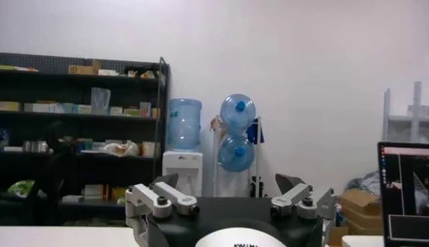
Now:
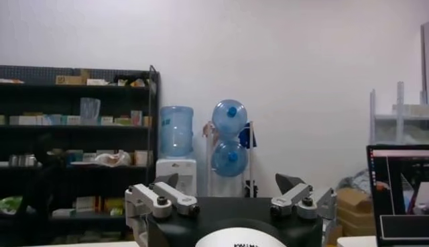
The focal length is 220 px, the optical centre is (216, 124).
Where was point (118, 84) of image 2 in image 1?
[129, 75]
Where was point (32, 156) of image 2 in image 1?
[44, 143]
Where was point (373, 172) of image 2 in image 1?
[384, 170]
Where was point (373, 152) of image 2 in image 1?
[385, 149]
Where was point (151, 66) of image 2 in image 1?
[161, 58]
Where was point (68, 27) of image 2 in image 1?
[81, 17]
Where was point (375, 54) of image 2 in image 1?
[392, 52]
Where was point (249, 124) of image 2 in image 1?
[257, 120]
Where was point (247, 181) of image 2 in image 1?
[253, 177]
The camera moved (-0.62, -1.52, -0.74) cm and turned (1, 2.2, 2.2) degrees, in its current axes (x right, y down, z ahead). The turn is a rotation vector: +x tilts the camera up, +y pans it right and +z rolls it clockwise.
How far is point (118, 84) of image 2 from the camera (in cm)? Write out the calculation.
In image 1: (129, 75)
Lens distortion: small
Corrected for the turn = (129, 75) rotated by (-1, -2.2, -2.2) degrees = (118, 82)
Disparity in y = 82 - 84 = -2 px, too small to triangulate
Depth ~ 180.2 cm
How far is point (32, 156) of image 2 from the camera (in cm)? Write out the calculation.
In image 1: (44, 143)
Lens distortion: small
Corrected for the turn = (44, 143) rotated by (-1, -2.2, -2.2) degrees = (31, 155)
Disparity in x = 31 - 32 = -1 px, too small to triangulate
Depth ~ 165.8 cm
